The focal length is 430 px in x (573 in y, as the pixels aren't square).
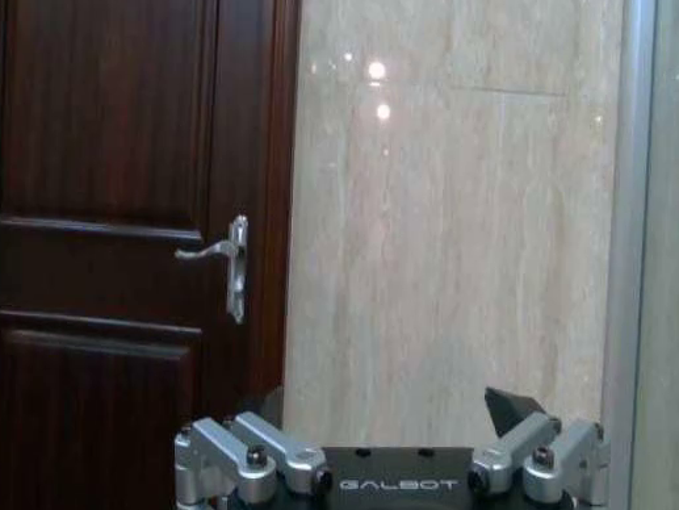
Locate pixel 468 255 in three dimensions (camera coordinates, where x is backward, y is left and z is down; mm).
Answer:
(-675, -208, 1)

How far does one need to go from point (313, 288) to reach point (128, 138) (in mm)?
451

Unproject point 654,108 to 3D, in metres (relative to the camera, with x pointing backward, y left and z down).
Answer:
(-0.605, -0.470, -0.164)

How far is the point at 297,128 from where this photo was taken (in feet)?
2.326

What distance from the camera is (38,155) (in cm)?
87.5

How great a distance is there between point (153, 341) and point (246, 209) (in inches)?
10.47

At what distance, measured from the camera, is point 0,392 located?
881mm

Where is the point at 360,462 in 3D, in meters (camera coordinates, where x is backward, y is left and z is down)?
(-0.144, -0.007, 0.053)

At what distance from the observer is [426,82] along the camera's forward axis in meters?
0.686

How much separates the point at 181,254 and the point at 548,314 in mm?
641

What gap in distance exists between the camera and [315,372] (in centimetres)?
70.3

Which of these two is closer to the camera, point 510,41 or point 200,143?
point 510,41

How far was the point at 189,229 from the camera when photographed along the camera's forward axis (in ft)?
2.736

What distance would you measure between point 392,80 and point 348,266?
9.36 inches

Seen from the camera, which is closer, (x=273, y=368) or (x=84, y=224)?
(x=273, y=368)

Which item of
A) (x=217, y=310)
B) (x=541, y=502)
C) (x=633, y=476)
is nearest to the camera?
(x=541, y=502)

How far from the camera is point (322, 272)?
703 millimetres

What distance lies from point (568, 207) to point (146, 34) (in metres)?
0.810

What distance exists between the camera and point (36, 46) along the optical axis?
877mm

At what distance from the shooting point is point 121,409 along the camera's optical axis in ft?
2.791

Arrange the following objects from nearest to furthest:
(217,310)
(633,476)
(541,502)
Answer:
1. (541,502)
2. (633,476)
3. (217,310)

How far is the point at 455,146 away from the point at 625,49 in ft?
0.943

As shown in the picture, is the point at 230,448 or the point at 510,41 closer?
the point at 230,448
